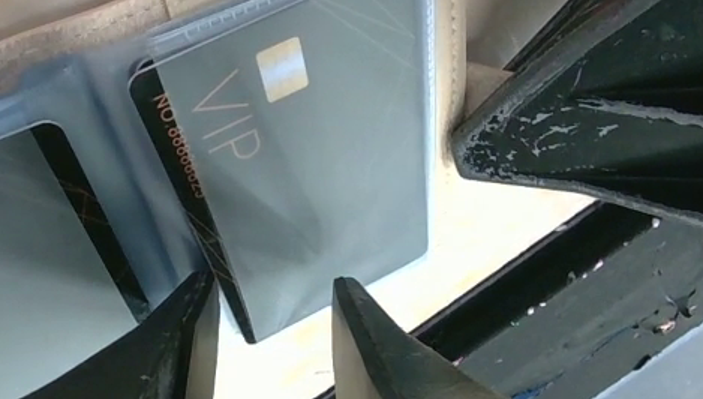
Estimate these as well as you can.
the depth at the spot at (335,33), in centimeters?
12.3

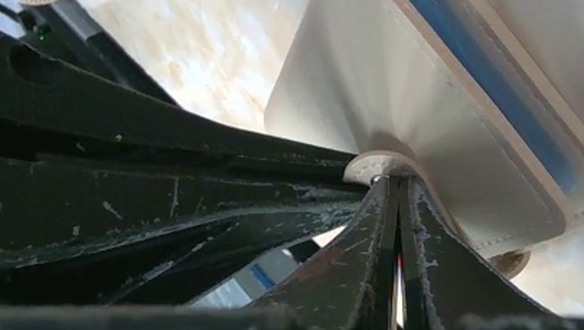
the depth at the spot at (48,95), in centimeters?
11.9

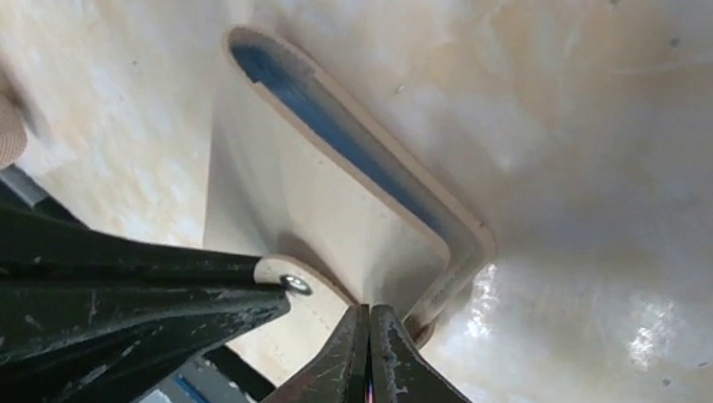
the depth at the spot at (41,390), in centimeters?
14.6

